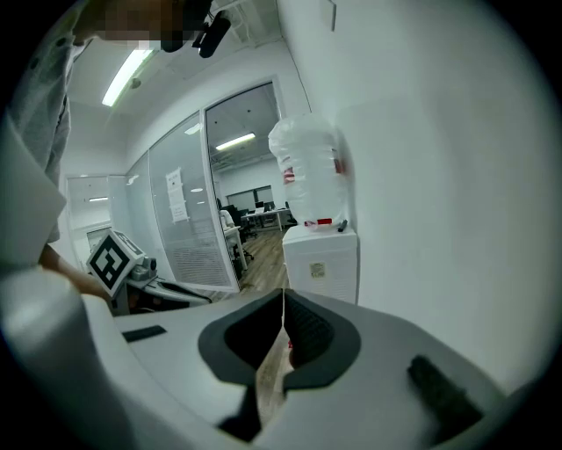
Measured from the camera, the closer of pixel 240,206 and pixel 398,145 is pixel 398,145.
Pixel 197,154 is at a depth of 128.9 centimetres.
Measured point to point, pixel 172,285 and pixel 240,206 are 451.0 centimetres apart.
Measured in 3D, the distance from pixel 398,145 to pixel 197,154 is 180.6 centimetres.
